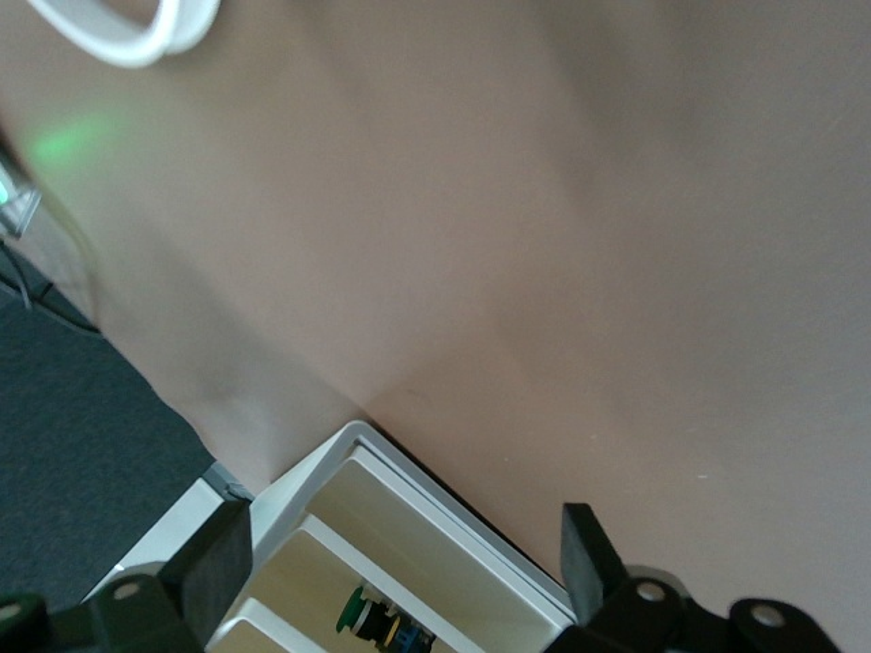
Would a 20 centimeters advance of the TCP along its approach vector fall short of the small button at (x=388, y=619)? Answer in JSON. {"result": true}
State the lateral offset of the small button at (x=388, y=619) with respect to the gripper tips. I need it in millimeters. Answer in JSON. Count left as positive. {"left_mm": 33}
